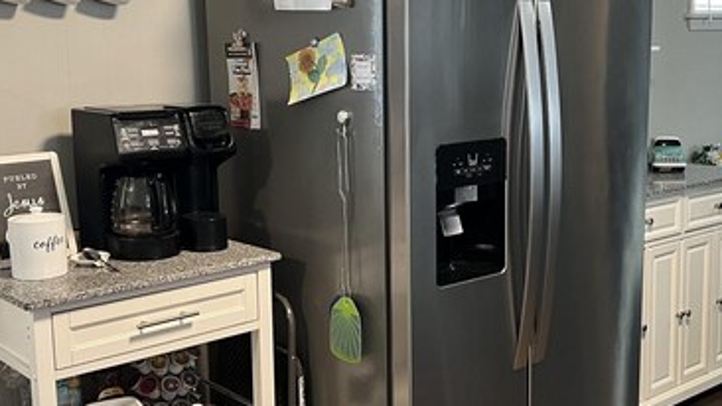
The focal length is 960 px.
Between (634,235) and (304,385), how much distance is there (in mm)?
1010

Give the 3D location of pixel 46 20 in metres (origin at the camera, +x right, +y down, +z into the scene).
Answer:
(-0.77, -0.45, 2.36)

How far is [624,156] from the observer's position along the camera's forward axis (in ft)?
8.53

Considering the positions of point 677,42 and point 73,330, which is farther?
point 677,42

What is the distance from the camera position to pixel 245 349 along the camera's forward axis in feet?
8.30

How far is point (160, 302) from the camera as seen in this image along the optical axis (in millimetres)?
2041

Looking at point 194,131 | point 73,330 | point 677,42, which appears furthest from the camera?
point 677,42

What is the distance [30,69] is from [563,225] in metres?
1.37

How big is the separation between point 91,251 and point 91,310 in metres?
0.26

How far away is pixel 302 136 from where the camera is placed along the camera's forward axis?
2.29m

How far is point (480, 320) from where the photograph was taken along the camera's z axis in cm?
227

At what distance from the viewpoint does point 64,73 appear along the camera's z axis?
240cm

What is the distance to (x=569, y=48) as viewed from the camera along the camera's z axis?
2395mm

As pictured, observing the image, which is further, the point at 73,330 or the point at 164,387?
the point at 164,387

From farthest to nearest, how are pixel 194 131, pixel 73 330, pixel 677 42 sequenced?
pixel 677 42, pixel 194 131, pixel 73 330

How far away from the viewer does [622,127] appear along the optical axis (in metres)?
2.58

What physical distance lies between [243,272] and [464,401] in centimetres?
60

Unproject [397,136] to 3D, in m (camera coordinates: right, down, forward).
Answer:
(0.08, -0.14, 2.07)

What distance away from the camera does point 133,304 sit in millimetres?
1993

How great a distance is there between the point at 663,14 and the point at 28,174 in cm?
302

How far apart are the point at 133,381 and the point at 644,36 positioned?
163 cm

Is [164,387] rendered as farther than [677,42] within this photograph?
No

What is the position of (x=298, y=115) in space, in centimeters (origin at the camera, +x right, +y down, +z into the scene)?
(-15, -21, 228)
